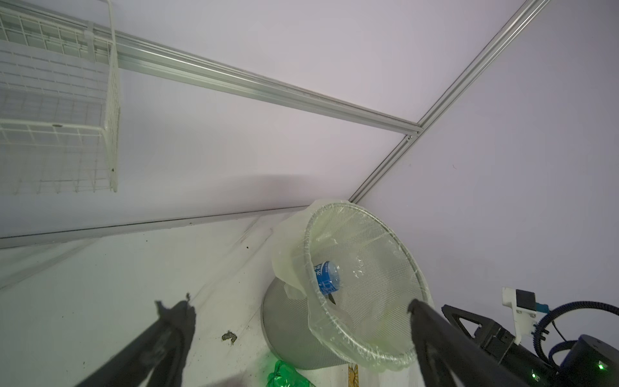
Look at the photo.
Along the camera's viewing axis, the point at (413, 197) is 0.793 m out.
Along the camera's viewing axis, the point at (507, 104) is 0.578 m out.
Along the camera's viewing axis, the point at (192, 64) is 0.314 m out.
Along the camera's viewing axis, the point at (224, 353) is 0.447 m out.
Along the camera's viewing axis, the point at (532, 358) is 0.359 m out.
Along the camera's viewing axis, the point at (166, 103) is 0.350 m out.
